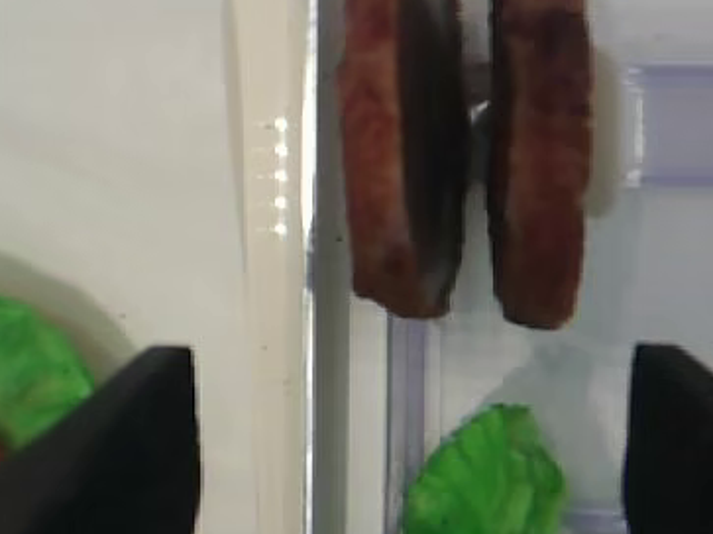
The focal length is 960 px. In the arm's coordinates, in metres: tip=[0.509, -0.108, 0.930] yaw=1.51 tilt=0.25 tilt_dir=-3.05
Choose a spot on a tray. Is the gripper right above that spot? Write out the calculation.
Tray: at (36, 63)
Going straight down, the gripper lands at: (421, 294)
Offset right in the image ≈ -0.109 m
Offset up in the image ≈ 0.044 m
Image right, in the arm's axes = (cos(yaw), sin(yaw)) = (cos(1.51), sin(1.51)) = (0.061, 0.998)
Image up, in the arm's axes = (-sin(yaw), cos(yaw)) = (-0.998, 0.061)
Move = offset right × image right + offset up × image up = -0.109 × (0.061, 0.998) + 0.044 × (-0.998, 0.061) = (-0.051, -0.106) m
Goal = tip + move = (0.509, -0.108) + (-0.051, -0.106) = (0.458, -0.214) m
Length of the move = √((-0.051)² + (-0.106)²) = 0.118 m
Lined up (within 0.02 m)? 0.118 ≥ 0.02, so no
